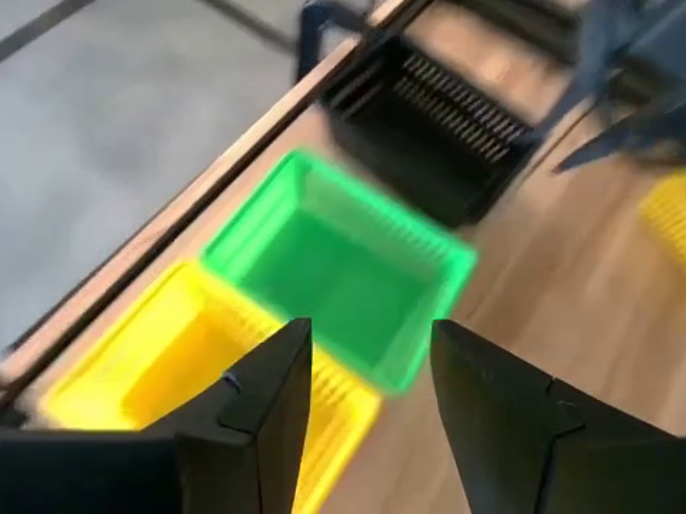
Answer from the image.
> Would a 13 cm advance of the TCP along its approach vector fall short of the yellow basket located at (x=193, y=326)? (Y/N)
Y
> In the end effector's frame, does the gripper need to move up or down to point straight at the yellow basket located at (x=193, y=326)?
down
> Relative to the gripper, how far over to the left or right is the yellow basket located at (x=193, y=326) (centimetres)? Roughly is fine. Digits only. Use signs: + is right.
-11
